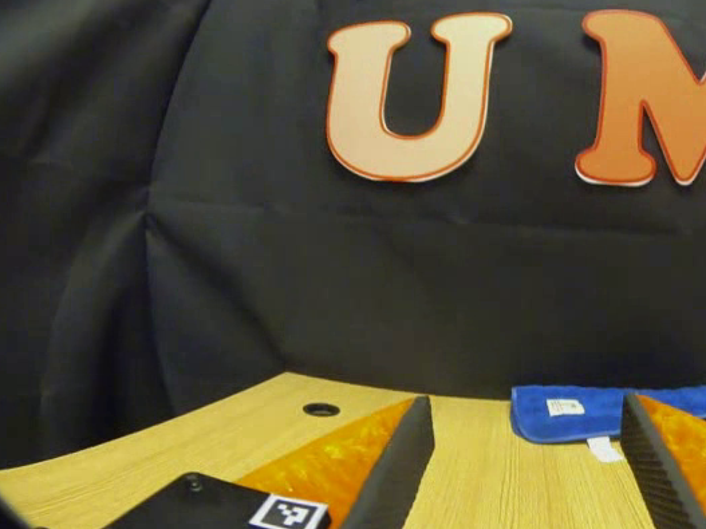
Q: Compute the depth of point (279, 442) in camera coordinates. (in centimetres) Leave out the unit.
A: 51.4
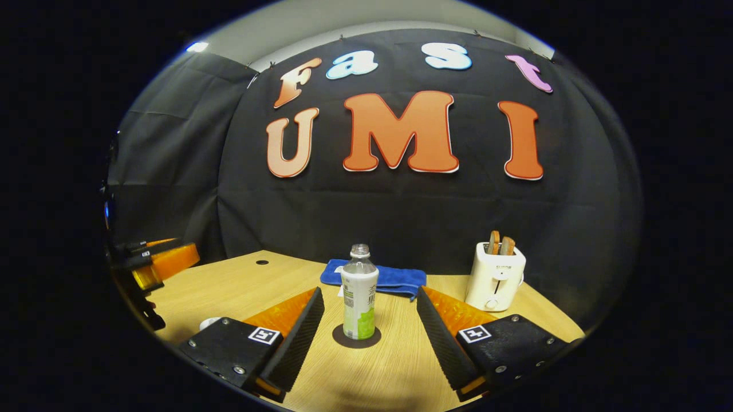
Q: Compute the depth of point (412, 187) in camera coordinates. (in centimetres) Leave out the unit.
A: 52.4
